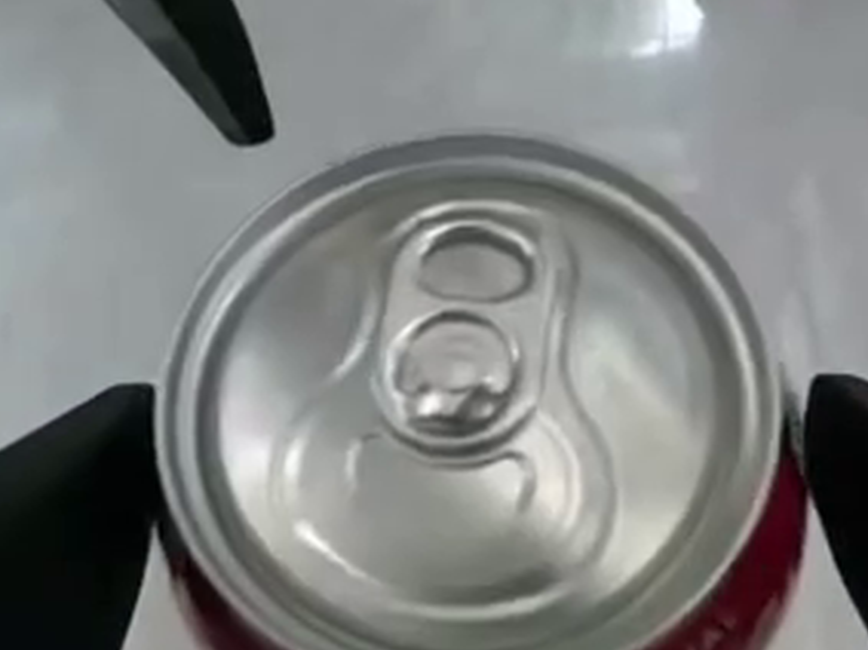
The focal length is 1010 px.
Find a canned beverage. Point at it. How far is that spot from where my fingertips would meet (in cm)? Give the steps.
Where the fingertips would meet: at (481, 448), depth ≈ 10.9 cm
Canned beverage: at (486, 485), depth ≈ 9.1 cm
Ahead = object depth - fingertip depth = 9.1 - 10.9 = -1.8 cm
Right of the fingertips ≈ -0.1 cm
Down from the fingertips ≈ 0.0 cm
Straight-line distance = sqrt(ahead^2 + right^2 + down^2) = sqrt((-1.8)^2 + (-0.1)^2 + 0.0^2) = 1.8 cm
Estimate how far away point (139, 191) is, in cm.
27.8
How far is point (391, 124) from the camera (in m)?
0.278
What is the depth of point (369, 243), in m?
0.107
